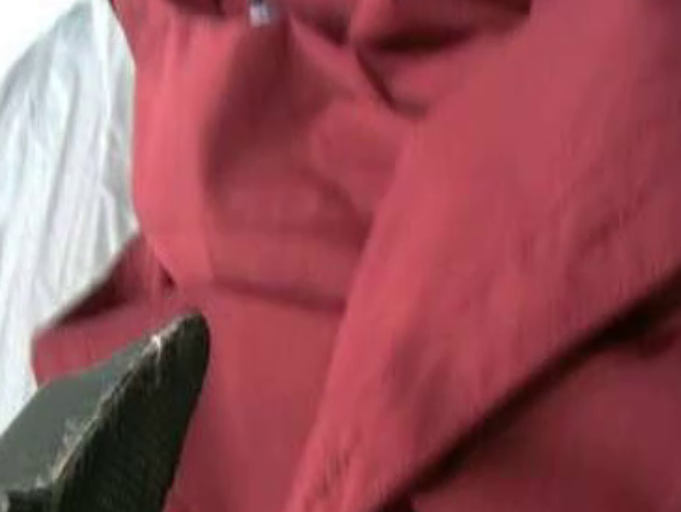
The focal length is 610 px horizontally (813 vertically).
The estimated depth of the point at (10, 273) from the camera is 60 cm.
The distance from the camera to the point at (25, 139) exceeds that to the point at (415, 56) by 48 cm.
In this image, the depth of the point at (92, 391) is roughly 9 cm.
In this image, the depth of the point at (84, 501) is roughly 8 cm.
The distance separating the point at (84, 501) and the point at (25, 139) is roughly 70 cm.
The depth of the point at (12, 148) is 72 cm.
